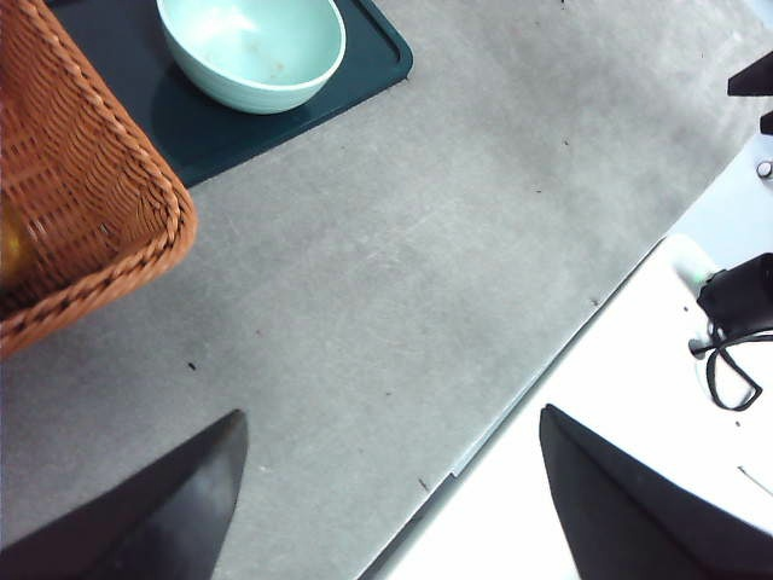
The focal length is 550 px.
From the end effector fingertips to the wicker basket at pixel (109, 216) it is 26.4 centimetres.
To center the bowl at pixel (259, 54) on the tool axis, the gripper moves 10.4 centimetres left and 9.2 centimetres up.
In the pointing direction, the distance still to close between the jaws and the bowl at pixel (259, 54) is 34.6 centimetres.
